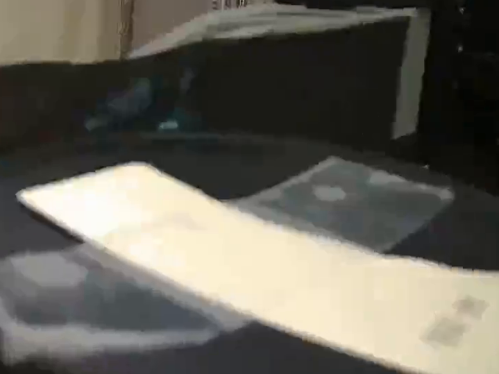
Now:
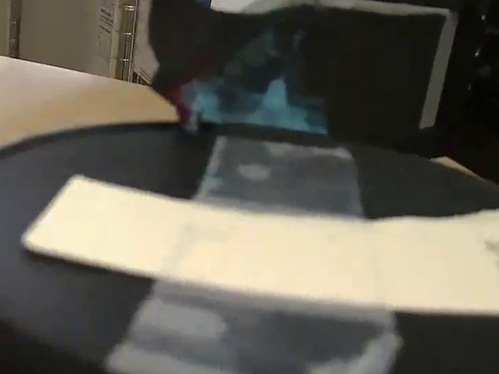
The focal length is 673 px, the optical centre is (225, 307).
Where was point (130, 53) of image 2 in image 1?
hidden
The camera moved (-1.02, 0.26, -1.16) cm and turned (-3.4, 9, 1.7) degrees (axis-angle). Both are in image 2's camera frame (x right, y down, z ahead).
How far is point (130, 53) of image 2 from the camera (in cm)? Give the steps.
Same point in image 1: hidden, so can't triangulate
Depth: about 69.7 cm
